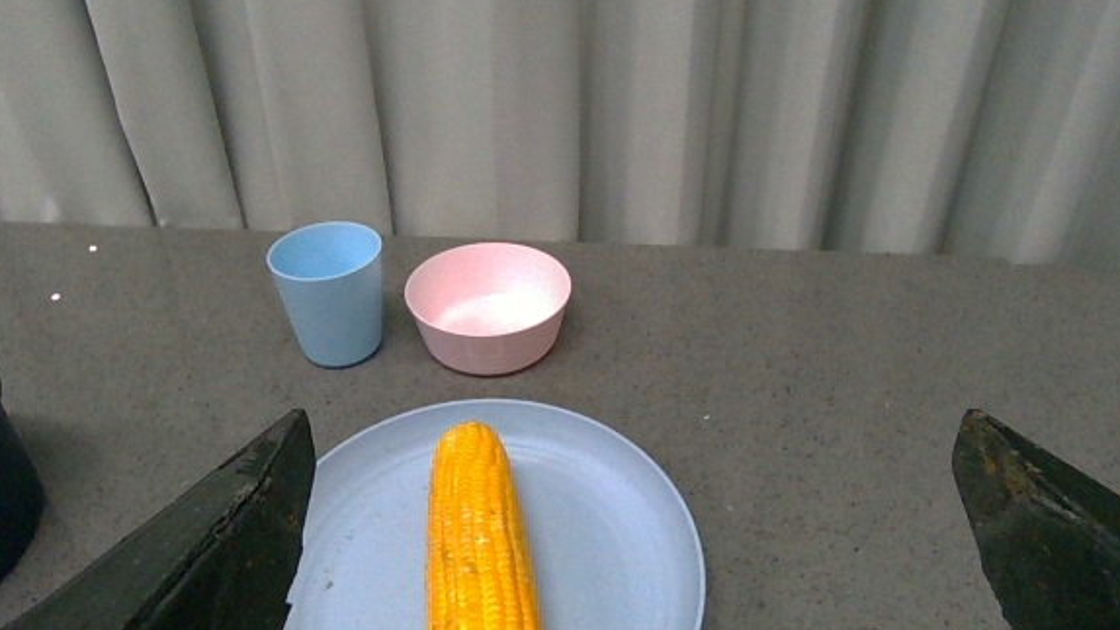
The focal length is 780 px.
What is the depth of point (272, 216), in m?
0.728
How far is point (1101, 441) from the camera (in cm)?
49.3
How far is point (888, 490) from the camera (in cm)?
45.6
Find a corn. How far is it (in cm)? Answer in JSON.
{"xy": [479, 568], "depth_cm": 35.3}
